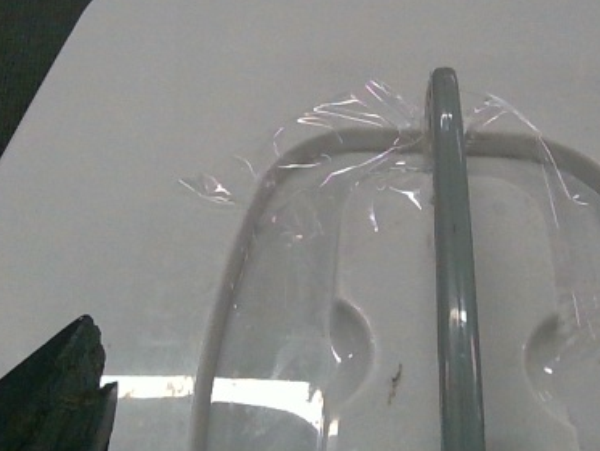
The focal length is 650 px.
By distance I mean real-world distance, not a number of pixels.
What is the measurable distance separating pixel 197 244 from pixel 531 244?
0.243 ft

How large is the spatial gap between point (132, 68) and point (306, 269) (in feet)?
0.274

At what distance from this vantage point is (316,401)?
124 millimetres

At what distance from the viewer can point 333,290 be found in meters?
0.137

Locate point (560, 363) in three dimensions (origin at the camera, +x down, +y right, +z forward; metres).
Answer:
(0.027, 0.051, 0.126)

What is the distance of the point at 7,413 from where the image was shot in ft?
0.257

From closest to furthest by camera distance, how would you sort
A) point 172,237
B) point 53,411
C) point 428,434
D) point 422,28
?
point 53,411 < point 428,434 < point 172,237 < point 422,28

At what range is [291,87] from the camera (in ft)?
0.572

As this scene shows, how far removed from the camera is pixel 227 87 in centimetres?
17.6

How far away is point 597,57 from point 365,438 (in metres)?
0.126

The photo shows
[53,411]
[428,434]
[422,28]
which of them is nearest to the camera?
[53,411]

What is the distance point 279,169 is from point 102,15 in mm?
86

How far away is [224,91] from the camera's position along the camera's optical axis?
0.575 feet

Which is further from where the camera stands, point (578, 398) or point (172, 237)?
point (172, 237)

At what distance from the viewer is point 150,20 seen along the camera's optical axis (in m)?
0.195

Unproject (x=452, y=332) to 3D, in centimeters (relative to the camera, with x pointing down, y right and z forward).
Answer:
(1.9, 2.7, 11.4)

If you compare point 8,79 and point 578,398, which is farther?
point 8,79

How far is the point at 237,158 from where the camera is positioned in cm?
16.1

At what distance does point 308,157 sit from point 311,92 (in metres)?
0.022

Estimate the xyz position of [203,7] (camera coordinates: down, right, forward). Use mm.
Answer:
(-67, -30, 197)

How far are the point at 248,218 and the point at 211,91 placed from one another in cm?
4.5

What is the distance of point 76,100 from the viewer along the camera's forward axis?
0.176 meters
